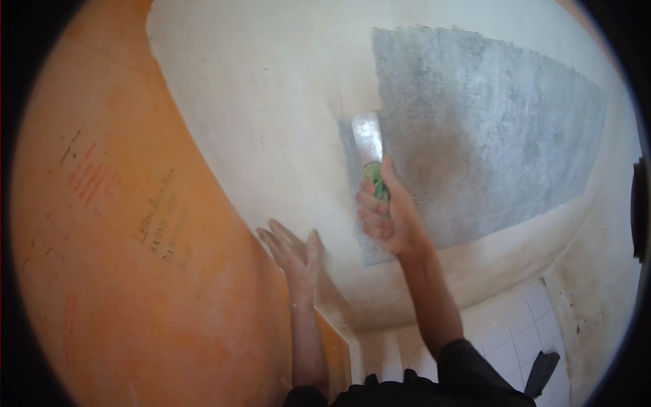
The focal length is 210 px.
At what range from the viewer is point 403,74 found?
0.23 metres

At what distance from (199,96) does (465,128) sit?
435 mm

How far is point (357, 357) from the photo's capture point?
1270mm

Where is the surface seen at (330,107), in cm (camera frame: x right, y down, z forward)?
(0.2, -14.6, 27.2)

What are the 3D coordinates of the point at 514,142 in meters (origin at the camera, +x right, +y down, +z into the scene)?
(0.398, -0.146, 0.296)

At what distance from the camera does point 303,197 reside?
39.7 cm

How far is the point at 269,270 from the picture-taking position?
475mm

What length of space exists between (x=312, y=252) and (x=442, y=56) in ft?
1.37

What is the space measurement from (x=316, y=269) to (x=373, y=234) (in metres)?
0.17

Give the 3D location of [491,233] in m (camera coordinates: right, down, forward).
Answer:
(0.525, 0.075, 0.526)

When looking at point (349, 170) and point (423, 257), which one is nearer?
point (423, 257)

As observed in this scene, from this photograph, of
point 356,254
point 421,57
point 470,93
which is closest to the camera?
point 421,57

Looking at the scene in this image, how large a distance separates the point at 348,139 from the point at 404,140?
9.4cm

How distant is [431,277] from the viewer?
0.27 m

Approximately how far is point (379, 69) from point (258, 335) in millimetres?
509

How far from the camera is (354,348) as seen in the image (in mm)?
1326

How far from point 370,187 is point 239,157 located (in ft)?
0.71

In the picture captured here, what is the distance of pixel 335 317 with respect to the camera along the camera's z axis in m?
0.89

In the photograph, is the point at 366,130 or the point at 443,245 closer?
the point at 366,130

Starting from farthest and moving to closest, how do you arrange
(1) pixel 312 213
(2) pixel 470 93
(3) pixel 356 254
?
(3) pixel 356 254 → (1) pixel 312 213 → (2) pixel 470 93

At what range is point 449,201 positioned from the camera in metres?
0.41

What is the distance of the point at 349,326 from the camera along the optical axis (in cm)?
103.0

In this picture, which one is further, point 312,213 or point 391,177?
point 312,213
